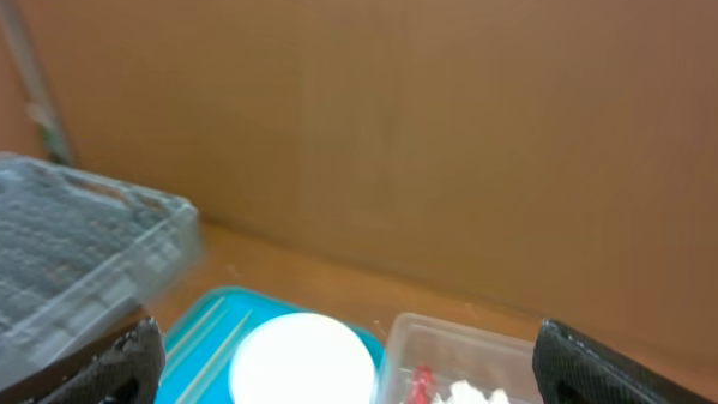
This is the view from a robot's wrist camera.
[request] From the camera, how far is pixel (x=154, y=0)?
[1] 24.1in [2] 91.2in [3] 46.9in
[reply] 1
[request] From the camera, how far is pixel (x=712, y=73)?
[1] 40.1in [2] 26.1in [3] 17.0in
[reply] 3
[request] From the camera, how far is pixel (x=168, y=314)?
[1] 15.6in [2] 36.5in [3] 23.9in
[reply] 3
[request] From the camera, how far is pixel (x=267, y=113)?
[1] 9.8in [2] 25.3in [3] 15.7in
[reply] 2
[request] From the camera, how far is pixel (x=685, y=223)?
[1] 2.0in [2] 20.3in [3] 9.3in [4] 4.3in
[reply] 2
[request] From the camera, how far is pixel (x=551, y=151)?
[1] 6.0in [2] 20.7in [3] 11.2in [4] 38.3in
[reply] 2
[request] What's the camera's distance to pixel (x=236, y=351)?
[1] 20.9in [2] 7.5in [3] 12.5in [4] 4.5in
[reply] 1
